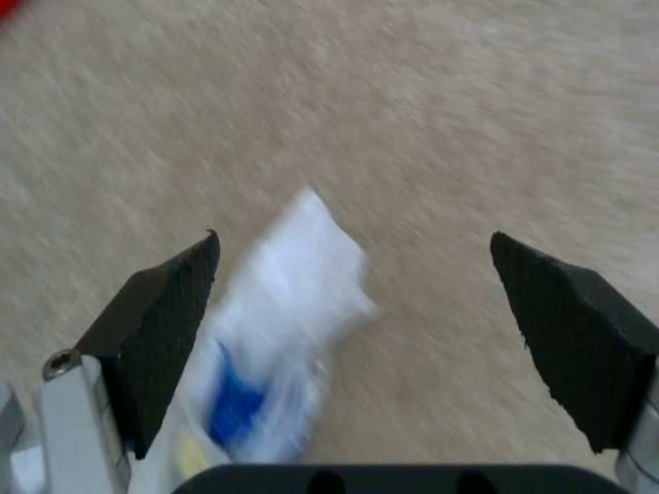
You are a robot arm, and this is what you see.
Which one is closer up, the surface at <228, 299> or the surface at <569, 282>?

The surface at <569, 282> is closer.

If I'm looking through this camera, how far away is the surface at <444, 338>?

I'd say 9.6 inches.

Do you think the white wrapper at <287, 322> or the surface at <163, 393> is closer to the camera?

That would be the surface at <163, 393>.

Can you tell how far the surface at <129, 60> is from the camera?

I'd say 12.2 inches.

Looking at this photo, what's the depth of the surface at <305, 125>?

Somewhere near 11.4 inches.

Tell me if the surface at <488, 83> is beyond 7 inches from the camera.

yes

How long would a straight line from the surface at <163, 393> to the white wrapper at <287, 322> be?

Close to 6.0 inches.

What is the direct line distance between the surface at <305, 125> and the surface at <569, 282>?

Just about 9.3 inches.

